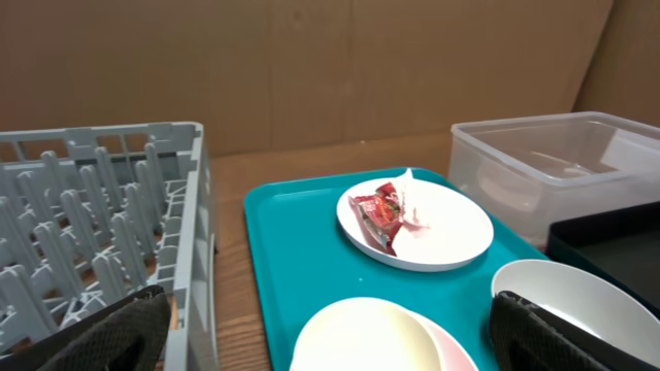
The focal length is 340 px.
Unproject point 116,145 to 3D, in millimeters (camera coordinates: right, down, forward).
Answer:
(-291, -55, 449)

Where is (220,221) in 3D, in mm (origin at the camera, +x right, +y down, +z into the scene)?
(-141, 44, 426)

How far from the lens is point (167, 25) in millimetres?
481

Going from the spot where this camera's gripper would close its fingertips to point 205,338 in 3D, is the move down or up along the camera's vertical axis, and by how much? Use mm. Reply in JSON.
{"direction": "down", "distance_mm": 67}

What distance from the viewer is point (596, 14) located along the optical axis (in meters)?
0.762

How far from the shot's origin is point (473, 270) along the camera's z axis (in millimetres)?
357

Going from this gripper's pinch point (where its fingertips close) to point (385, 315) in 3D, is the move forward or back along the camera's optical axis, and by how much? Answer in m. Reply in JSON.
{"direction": "forward", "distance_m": 0.148}

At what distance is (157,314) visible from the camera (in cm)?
8.9

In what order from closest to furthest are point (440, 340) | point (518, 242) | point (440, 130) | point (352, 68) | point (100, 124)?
point (440, 340) → point (518, 242) → point (100, 124) → point (352, 68) → point (440, 130)

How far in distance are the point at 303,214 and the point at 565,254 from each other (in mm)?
296

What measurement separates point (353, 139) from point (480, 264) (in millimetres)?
390

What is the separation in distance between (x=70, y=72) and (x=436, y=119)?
661mm

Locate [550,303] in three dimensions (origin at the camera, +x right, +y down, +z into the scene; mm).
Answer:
(200, 107, 303)

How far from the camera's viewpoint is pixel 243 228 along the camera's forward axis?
1.359ft

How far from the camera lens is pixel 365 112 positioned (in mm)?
669

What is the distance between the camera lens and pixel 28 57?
446 millimetres

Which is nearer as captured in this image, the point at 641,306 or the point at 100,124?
the point at 641,306

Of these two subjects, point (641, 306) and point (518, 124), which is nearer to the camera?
point (641, 306)

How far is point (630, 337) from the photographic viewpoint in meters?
0.262

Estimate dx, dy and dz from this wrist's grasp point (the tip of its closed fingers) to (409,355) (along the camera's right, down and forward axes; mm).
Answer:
(55, 83, 135)

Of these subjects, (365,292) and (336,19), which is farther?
(336,19)

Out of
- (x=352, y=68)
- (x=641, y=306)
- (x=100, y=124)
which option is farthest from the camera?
(x=352, y=68)

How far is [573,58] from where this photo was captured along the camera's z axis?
2.633 ft

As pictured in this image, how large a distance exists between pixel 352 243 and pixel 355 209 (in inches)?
2.08

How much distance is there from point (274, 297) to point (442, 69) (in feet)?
1.894

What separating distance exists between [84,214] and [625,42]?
1.118 metres

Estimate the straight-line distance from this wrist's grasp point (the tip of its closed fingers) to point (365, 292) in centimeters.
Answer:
24.3
